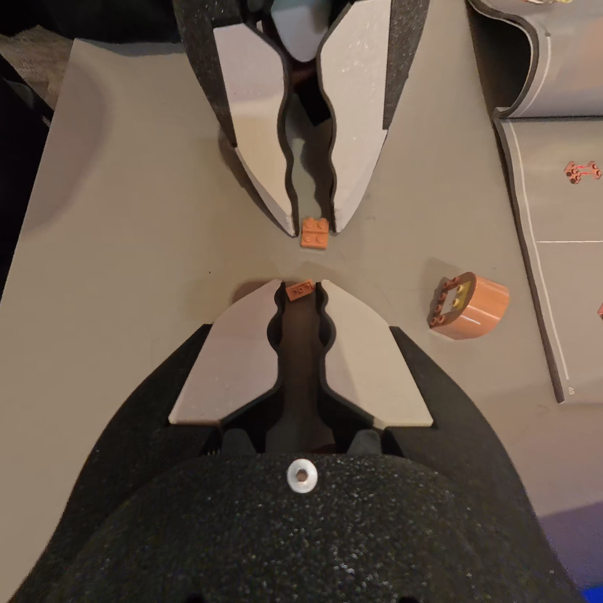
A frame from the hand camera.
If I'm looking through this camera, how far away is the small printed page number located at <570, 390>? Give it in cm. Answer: The small printed page number located at <570, 390> sits about 13.7 cm away.
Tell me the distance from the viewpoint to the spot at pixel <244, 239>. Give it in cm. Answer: 16.1 cm.
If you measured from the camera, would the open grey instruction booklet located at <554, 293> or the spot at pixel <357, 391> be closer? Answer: I'd say the spot at pixel <357, 391>.
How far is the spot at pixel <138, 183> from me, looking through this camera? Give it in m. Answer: Roughly 0.169 m from the viewpoint.
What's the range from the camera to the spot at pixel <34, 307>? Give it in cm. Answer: I'd say 15.0 cm.
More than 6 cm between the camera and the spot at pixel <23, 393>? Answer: yes
